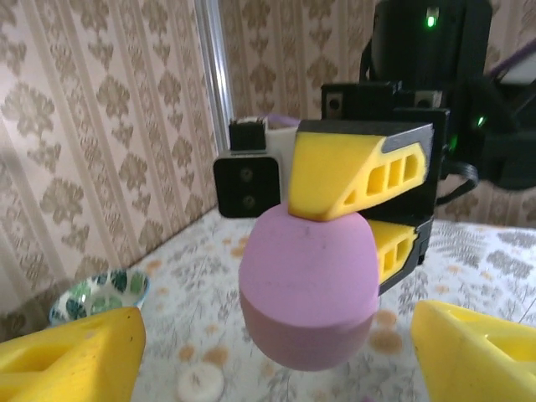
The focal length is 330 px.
**Question:** How far should the jaws open to grab the lilac charging case, in centimetres?
**Answer:** around 4 cm

**Question:** the depth at the lilac charging case, in centimetres?
**Answer:** around 9 cm

